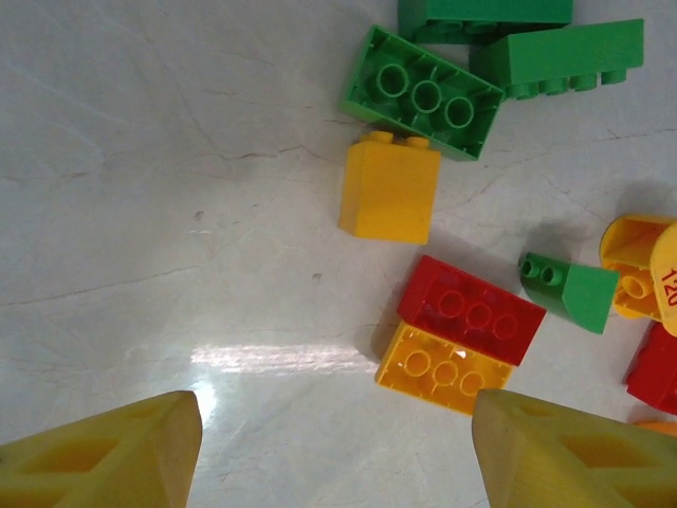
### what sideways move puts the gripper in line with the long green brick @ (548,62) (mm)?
88 mm right, more or less.

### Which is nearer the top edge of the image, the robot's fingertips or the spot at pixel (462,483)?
The robot's fingertips are nearer the top of the image than the spot at pixel (462,483).

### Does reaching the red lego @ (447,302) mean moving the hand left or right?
Right, no doubt.

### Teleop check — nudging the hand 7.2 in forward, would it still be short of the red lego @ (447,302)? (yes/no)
no

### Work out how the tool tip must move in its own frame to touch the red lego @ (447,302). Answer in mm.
Move 53 mm right, 32 mm down and 97 mm forward.

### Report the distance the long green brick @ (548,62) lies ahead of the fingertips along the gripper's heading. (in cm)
Around 11.8 cm forward.

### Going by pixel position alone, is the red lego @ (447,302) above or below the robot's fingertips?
In the picture, the red lego @ (447,302) is above the robot's fingertips.

